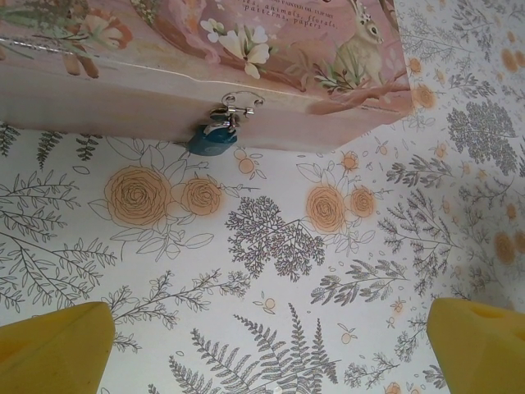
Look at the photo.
Q1. Which direction and how far sideways to align the fingertips with the silvery clasp at column 235, row 106 in centimetres? Reply in plain English.
A1. 1.8cm to the left, roughly.

Q2. Operator question: how far should I jog the arm left/right and up/down to center on the padlock at column 212, row 139 in centimetres? Reply in plain English.
A2. The move is 3.4cm to the left and 1.9cm up.

Q3. how far is the silvery clasp at column 235, row 106 off the gripper line vertically in the hand cam
[centimetres] Reply in plain English.
A3. Offset is 4.2cm up.

Q4. What is the forward (approach-axis) distance from the jaw tips to the silvery clasp at column 235, row 106 in centimetres? Reply in plain English.
A4. That'd be 10.1cm.

Q5. Compute the distance along the gripper's forward axis from the finger tips to the padlock at column 212, row 139. [centimetres] Reply in plain English.
A5. 11.7cm or so.

